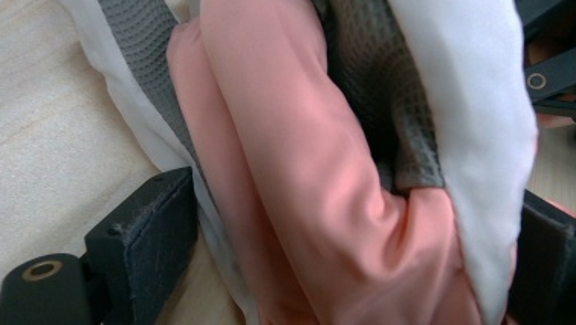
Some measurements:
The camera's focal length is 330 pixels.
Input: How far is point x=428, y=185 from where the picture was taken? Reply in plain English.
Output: It's roughly 0.061 m from the lens.
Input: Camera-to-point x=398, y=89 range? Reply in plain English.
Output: Depth: 0.064 m.
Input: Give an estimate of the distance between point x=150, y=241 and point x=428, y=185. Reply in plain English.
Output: It comes to 0.056 m.
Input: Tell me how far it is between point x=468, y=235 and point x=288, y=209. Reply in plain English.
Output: Close to 0.034 m.
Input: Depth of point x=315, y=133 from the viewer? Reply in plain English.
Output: I'd estimate 0.062 m.
